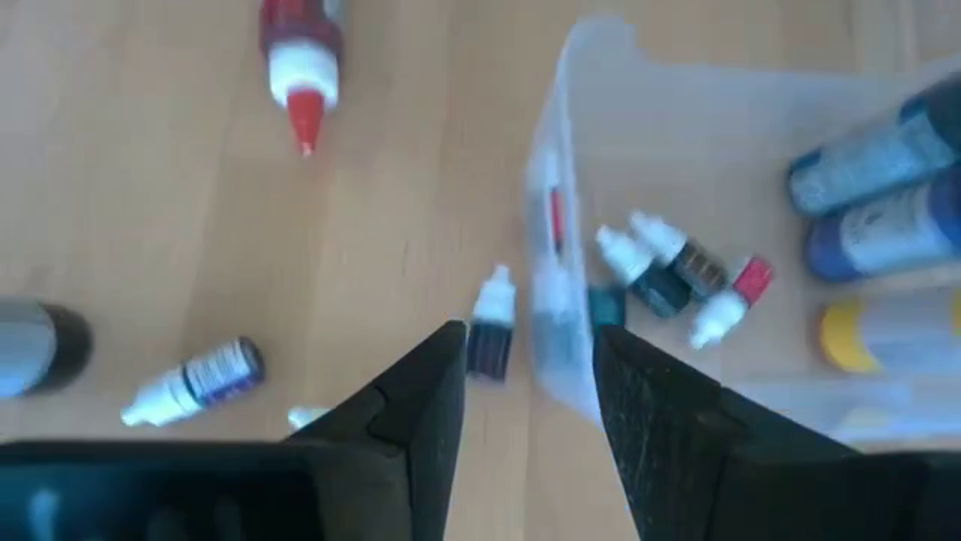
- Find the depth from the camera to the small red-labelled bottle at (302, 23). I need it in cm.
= 19.3
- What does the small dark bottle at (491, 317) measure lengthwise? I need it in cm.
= 4.8
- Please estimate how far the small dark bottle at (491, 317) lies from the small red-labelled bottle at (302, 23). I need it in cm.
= 14.0
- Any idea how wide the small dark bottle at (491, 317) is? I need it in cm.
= 1.7
